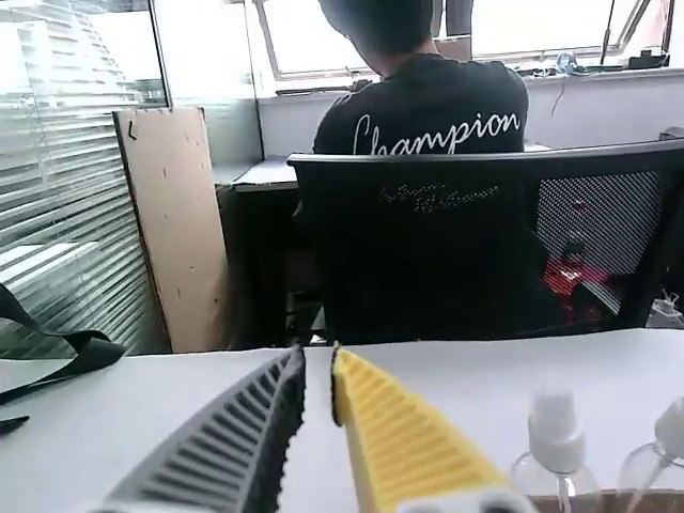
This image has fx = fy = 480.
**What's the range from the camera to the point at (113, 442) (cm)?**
32.4

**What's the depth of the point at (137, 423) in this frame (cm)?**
33.9

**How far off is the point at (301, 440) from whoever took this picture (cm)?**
32.5

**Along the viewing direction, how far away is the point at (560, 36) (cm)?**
198.4

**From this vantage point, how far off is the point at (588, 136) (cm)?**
183.2

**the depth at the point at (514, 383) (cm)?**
36.7

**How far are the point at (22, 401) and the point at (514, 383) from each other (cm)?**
36.7

